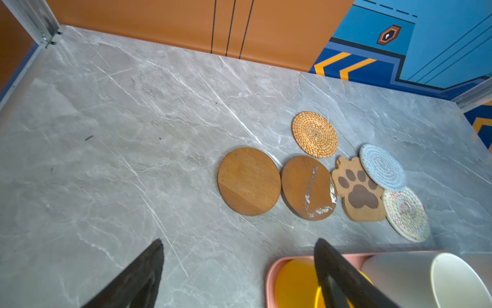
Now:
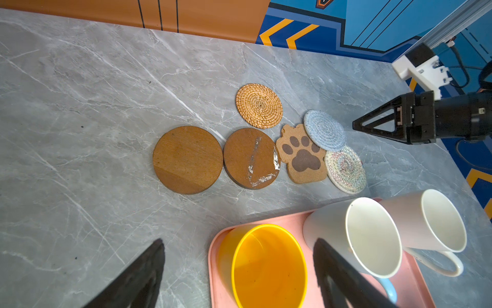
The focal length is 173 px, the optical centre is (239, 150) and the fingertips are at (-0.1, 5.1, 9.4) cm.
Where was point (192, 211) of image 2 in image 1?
[249, 233]
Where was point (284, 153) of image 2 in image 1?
[340, 186]
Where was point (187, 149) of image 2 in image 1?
[248, 170]
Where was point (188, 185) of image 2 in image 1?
[248, 206]
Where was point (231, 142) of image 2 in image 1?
[288, 168]
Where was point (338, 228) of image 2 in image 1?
[420, 286]
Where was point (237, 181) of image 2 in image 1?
[293, 209]
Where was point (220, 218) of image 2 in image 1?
[276, 246]
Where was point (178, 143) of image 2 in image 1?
[241, 163]
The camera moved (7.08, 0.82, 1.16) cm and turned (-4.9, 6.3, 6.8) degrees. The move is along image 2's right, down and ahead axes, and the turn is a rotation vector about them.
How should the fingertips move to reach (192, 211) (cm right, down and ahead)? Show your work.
Same point in image 1: (249, 233)
Lens distortion: small
With the camera's turn undone = (249, 233) rotated by (4.9, -6.3, -6.8) degrees = (239, 215)
Disparity in x = 239 − 192 = 47 px
Pixels from centre = 239 − 239 = 0 px
Depth = (focal length × move right − pixels from centre × move ahead) / disparity = (173 × 7.08 − 0 × 1.16) / 47 = (1224.84 − 0) / 47 = 1224.84 / 47 = 26.1 cm
Right of the camera ≈ -7.1 cm
Down from the camera ≈ 8.6 cm
Offset = (right, down, depth) − fingertips = (-7.1, 8.6, 26.1) − (-0.1, 5.1, 9.4) = (-7.0, 3.5, 16.7) cm
Between the fingers? no
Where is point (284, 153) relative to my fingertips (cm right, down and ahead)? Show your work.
Same point in image 1: (340, 186)
Lens distortion: small
With the camera's turn undone = (340, 186) rotated by (4.9, -6.3, -6.8) degrees = (317, 159)
Disparity in x = 317 − 284 = 33 px
Pixels from centre = 317 − 239 = 78 px
Depth = (focal length × move right − pixels from centre × move ahead) / disparity = (173 × 7.08 − 78 × 1.16) / 33 = (1224.84 − 90.48) / 33 = 1134.36 / 33 = 34.4 cm
Right of the camera = (x − centre x) × depth / focal length = (284 − 239) × 34.4 / 173 = 8.9 cm
Down from the camera = (y − centre y) × depth / focal length = (153 − 150) × 34.4 / 173 = 0.6 cm
Offset = (right, down, depth) − fingertips = (8.9, 0.6, 34.4) − (-0.1, 5.1, 9.4) = (9.0, -4.5, 25.0) cm
Between the fingers? no
